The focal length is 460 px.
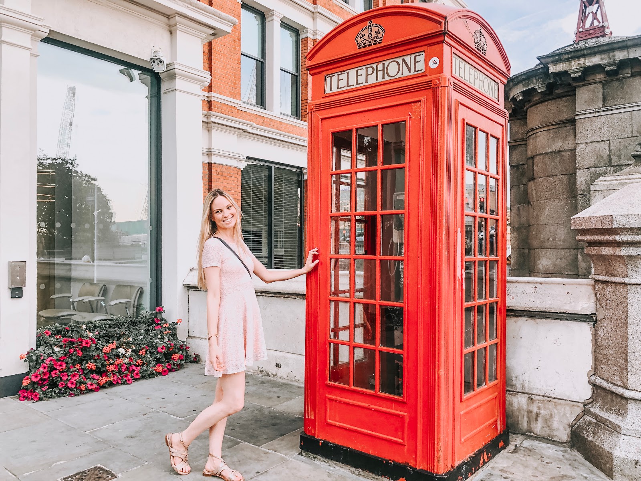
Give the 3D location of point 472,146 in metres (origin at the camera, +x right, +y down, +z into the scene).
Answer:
(1.12, -0.69, 3.40)

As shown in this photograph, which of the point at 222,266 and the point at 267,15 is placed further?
the point at 267,15

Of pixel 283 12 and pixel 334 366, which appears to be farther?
pixel 283 12

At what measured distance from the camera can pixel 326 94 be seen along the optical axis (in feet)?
12.0

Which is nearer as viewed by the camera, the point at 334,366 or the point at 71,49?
the point at 334,366

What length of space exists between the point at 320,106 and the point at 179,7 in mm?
4743

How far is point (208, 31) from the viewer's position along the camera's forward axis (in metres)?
7.71

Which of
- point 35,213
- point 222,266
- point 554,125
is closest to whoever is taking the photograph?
point 222,266

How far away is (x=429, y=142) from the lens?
310cm

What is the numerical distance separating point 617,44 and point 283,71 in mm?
8194

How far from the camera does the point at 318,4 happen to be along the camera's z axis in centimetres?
1316

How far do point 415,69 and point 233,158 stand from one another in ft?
27.3

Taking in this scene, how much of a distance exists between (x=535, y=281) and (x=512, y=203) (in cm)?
565

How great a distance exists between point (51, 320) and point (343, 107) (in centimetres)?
501

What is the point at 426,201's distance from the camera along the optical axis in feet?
10.2

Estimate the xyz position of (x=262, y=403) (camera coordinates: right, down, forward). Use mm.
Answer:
(-630, 1777, 5027)

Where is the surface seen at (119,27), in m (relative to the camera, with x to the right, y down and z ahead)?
(-2.93, -3.10, 6.73)

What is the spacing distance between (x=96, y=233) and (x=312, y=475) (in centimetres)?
503

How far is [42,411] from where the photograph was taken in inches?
189

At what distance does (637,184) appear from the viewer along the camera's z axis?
3805 mm

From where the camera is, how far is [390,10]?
3.23 meters

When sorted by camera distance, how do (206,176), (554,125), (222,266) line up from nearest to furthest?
(222,266) → (554,125) → (206,176)

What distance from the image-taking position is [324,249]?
3.60 meters
